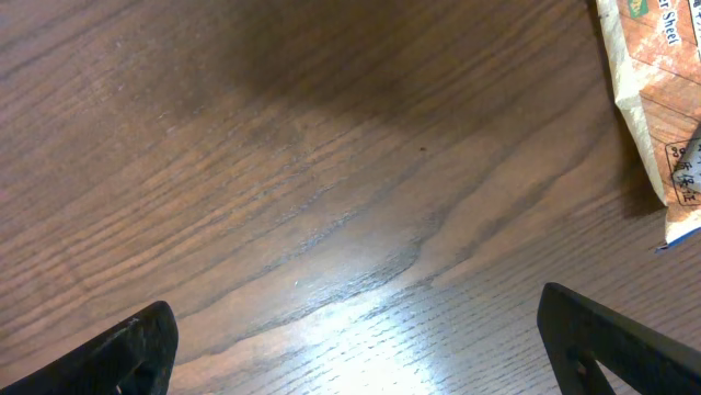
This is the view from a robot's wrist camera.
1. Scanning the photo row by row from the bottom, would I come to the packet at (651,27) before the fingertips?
no
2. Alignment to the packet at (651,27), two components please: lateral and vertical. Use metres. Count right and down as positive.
[+0.124, -0.074]
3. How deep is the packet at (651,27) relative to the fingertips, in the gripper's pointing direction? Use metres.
0.089
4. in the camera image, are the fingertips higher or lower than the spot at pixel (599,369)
higher
